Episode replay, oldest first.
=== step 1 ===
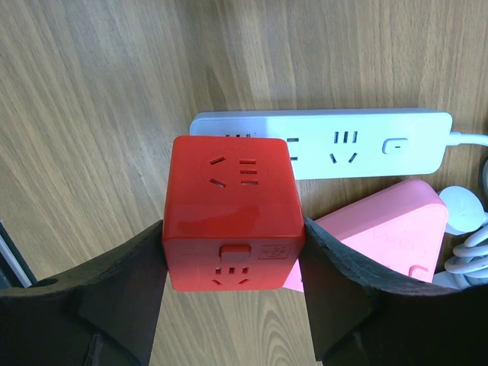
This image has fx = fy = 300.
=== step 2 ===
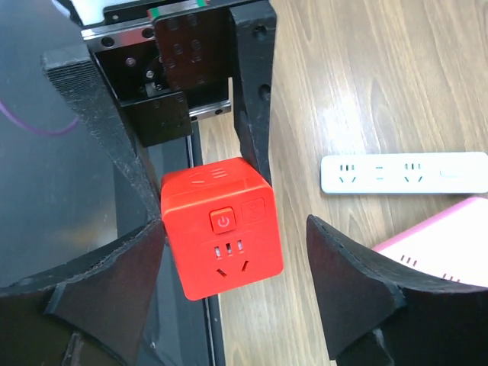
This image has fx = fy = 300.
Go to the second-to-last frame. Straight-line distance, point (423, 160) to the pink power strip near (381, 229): 5.6 cm.
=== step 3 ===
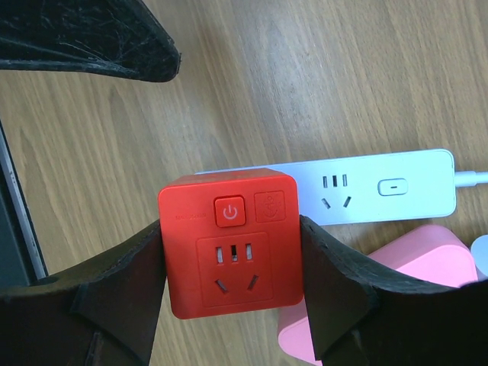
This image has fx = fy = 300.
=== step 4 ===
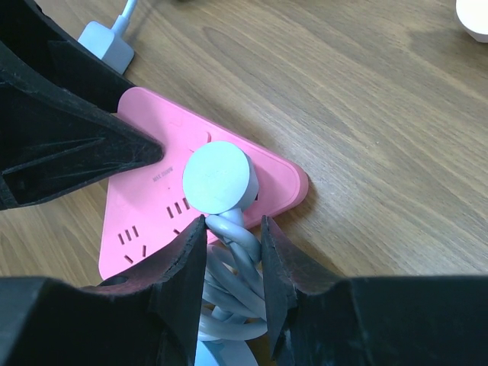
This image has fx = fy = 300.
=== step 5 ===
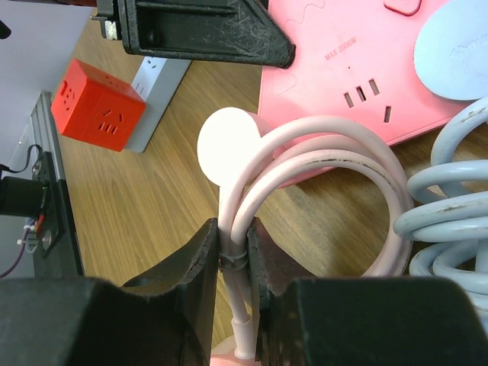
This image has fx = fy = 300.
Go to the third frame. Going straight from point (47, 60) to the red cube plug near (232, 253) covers 9.5 cm.
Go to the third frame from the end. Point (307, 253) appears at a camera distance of 12.3 cm.
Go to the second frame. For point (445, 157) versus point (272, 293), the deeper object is point (272, 293).
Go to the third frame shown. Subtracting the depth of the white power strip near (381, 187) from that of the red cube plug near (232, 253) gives -6.3 cm.
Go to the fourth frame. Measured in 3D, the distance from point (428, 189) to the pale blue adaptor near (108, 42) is 26.5 cm.
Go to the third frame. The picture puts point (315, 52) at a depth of 21.9 cm.
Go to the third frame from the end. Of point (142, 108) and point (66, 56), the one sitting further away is point (142, 108).
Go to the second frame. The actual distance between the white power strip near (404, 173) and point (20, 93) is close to 65.3 cm.
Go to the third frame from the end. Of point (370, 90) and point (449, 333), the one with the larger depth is point (370, 90).
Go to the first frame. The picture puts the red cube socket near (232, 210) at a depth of 12.5 cm.
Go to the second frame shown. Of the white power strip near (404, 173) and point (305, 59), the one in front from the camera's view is the white power strip near (404, 173).
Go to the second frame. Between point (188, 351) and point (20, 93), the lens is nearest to point (188, 351).
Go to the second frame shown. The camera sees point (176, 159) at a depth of 44.4 cm.
